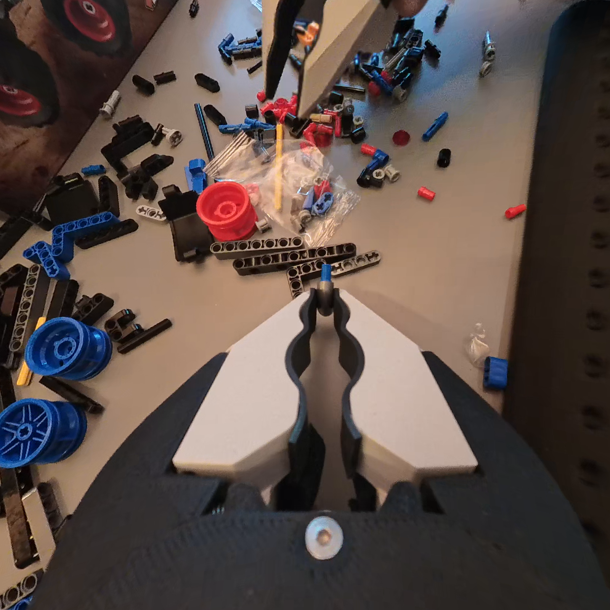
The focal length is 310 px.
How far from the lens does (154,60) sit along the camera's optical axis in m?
0.28

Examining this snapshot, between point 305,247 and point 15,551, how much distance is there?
0.657 feet

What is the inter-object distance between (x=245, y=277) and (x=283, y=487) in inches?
4.49

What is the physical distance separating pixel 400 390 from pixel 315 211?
137 millimetres

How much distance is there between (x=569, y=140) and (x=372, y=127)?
0.12 m

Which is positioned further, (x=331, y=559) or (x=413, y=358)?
(x=413, y=358)

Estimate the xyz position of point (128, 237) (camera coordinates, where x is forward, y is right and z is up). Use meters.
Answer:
(0.211, -0.112, 0.042)

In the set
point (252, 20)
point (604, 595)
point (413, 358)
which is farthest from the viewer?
point (252, 20)

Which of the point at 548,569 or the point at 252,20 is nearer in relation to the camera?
the point at 548,569

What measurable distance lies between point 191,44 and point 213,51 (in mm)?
24

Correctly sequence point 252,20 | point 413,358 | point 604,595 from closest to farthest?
point 604,595
point 413,358
point 252,20

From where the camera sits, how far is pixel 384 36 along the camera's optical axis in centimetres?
19.2

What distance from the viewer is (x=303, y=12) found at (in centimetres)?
19.3

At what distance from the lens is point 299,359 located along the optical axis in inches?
4.02

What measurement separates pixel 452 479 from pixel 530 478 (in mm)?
15

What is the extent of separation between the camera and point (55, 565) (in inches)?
1.95

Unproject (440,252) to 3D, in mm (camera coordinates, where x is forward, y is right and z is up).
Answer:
(173, 78, 29)

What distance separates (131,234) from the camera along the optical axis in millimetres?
211

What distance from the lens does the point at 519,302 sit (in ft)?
0.49

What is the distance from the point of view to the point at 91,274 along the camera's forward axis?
20.3 centimetres

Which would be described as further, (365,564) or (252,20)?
(252,20)

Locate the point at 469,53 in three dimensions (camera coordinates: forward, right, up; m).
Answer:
(0.231, 0.123, 0.184)

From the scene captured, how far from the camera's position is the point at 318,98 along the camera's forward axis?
18.5cm
